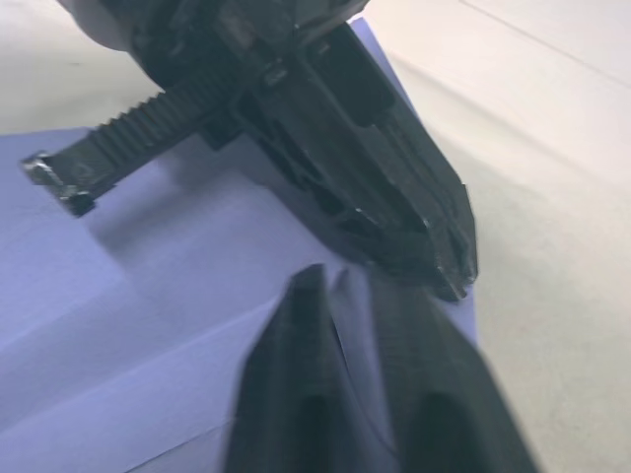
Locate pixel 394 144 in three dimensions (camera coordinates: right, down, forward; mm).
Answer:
(19, -21, 92)

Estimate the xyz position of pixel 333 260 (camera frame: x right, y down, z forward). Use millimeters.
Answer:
(5, 8, 108)

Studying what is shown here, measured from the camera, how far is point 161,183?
112mm

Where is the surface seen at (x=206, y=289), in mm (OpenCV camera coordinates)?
(-27, 14, 96)

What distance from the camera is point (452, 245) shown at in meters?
0.093

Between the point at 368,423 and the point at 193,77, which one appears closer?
the point at 368,423

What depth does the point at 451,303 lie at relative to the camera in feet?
0.342

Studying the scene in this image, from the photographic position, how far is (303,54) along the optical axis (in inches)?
3.49

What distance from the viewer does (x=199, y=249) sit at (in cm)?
10.4

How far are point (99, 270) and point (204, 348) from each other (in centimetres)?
3.5

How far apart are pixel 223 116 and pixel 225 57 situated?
0.62 inches

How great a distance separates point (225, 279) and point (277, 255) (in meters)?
0.016

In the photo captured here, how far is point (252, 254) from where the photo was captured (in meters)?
0.105

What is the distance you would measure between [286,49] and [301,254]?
5.2cm

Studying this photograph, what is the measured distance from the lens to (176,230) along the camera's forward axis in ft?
0.350

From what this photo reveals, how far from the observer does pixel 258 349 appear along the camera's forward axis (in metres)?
0.073

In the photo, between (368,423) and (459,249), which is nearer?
(368,423)

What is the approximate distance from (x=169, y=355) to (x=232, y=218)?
41mm

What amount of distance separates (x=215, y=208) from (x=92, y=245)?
0.033m

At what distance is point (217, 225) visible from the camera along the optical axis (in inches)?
4.32
